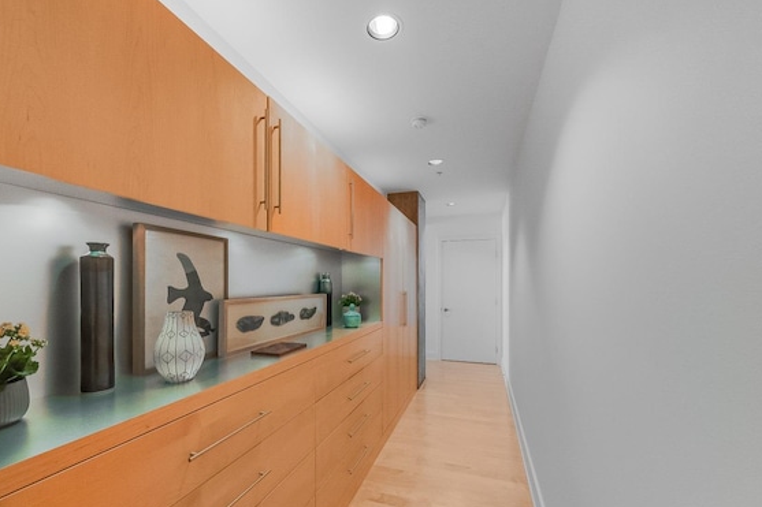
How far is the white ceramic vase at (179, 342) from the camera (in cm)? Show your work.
Edges: (179, 310), (179, 383)
Real size: about 23.2 cm
Size in the image = 383 - 310 = 73 px
Focal length: about 350 px
Depth = focal length * real size / size in the image = 350 * 23.2 / 73 = 111.2 cm
